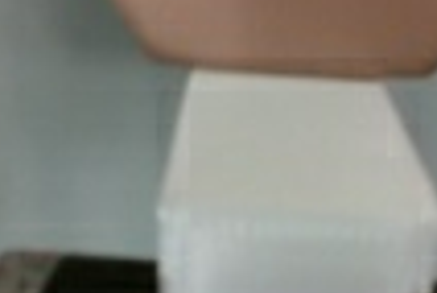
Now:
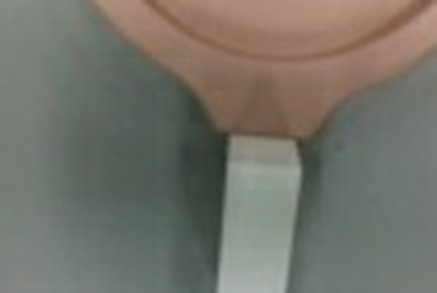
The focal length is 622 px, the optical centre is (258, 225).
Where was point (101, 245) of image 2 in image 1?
out of view
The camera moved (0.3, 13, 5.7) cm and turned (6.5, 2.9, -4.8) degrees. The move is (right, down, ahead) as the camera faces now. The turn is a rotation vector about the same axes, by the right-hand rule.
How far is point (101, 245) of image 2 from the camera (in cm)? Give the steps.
Same point in image 1: out of view, so can't triangulate
Depth ~ 21.2 cm
